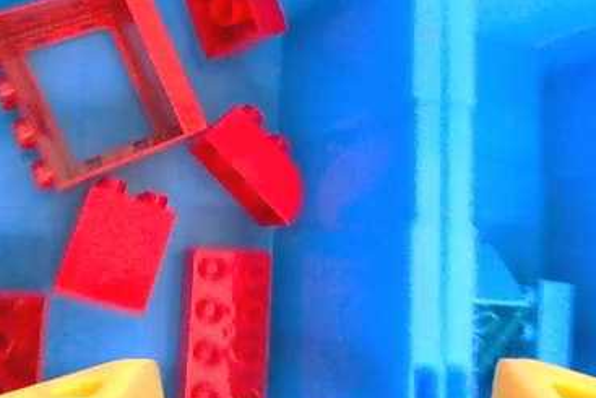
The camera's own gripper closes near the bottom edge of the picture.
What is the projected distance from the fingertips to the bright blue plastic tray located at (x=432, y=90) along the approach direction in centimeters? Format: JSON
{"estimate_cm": 11.1}
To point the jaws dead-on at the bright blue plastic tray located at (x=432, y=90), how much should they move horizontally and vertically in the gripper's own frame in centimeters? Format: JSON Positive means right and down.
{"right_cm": 3.2, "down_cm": -0.7}
